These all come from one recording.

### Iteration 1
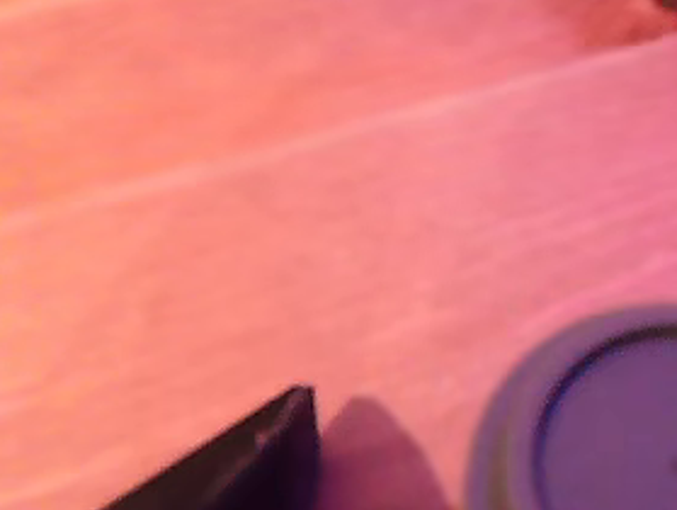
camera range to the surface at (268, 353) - 5.9 in

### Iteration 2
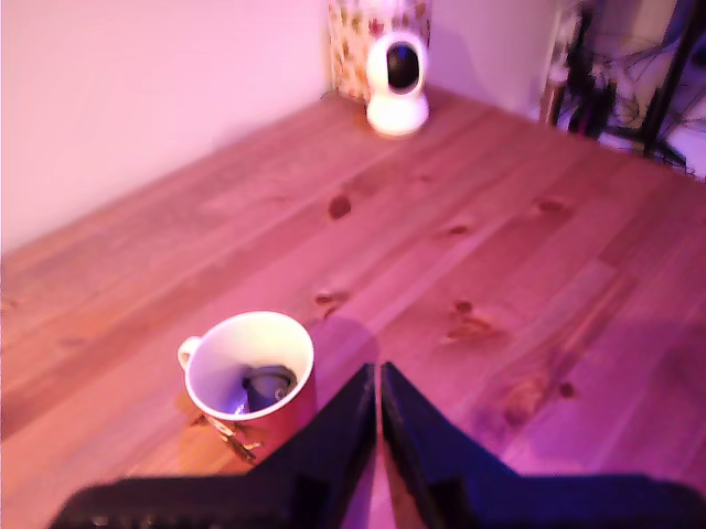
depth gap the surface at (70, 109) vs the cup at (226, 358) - 6.4 in

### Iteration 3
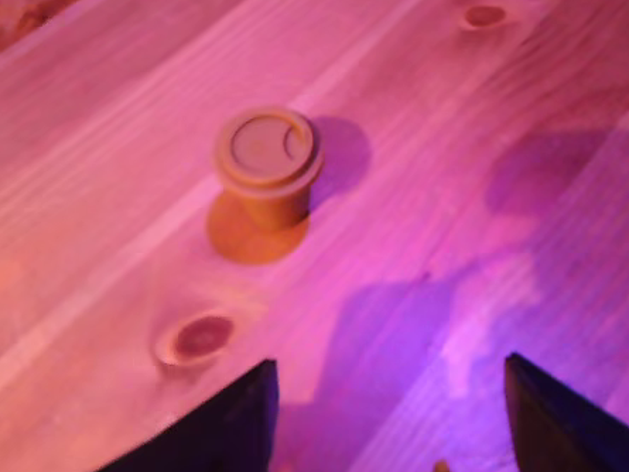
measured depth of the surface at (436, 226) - 7.8 in
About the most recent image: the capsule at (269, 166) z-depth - 6.9 in

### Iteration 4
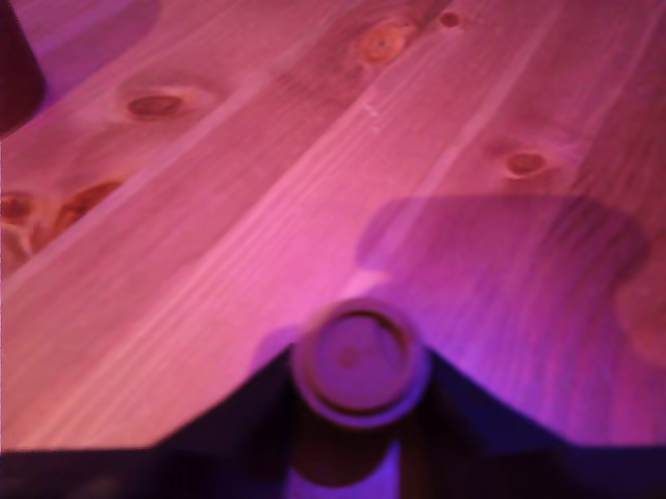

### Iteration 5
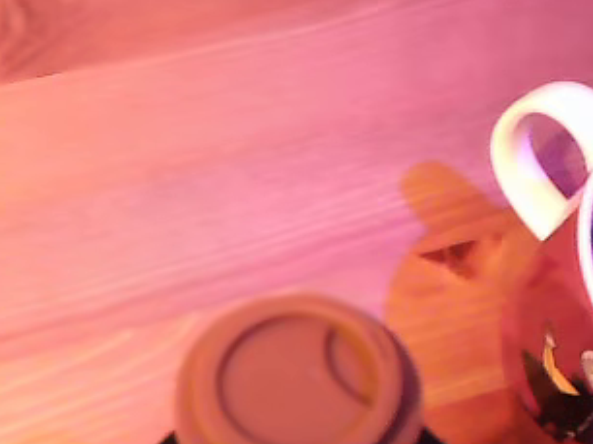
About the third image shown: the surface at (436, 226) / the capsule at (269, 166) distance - 2.3 in
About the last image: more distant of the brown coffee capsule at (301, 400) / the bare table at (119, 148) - the bare table
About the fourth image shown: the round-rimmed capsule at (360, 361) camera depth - 3.8 in
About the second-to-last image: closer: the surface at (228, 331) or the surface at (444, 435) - the surface at (444, 435)
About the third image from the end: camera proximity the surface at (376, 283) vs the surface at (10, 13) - the surface at (376, 283)
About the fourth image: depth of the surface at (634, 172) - 7.1 in
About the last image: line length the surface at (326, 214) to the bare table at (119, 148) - 2.8 in
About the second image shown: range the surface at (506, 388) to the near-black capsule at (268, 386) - 7.2 in
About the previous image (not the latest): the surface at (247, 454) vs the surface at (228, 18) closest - the surface at (247, 454)
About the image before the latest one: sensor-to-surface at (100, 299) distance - 5.8 in
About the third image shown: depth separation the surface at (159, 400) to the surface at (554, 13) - 2.4 in
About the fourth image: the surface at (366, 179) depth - 7.0 in
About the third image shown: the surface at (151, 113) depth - 8.8 in
